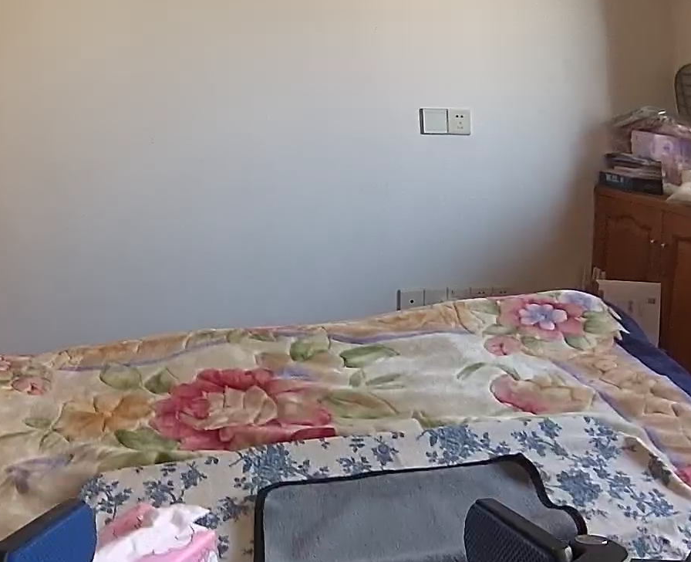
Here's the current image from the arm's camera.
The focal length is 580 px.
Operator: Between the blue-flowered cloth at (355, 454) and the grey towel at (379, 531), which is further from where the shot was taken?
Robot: The blue-flowered cloth
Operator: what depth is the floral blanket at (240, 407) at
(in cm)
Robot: 82.1 centimetres
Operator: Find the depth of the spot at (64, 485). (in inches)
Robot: 23.5 inches
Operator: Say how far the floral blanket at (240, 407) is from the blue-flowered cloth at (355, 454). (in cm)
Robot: 24.0 centimetres
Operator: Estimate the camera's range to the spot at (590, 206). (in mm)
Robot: 1959 millimetres
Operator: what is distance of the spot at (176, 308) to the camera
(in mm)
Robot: 1778 millimetres
